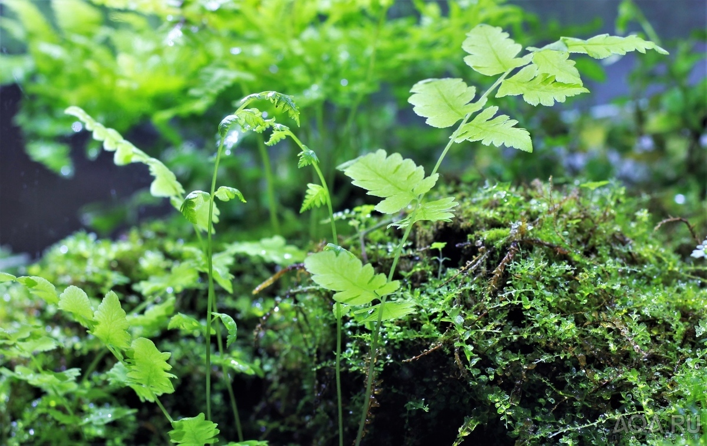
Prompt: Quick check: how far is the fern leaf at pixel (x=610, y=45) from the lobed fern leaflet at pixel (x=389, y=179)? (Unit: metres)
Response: Roughly 0.063 metres.

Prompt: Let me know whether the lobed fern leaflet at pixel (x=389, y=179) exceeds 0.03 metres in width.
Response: No.

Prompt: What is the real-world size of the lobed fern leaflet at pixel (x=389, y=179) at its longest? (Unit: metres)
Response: Roughly 0.020 metres.

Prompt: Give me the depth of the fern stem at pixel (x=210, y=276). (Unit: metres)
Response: Roughly 0.171 metres.

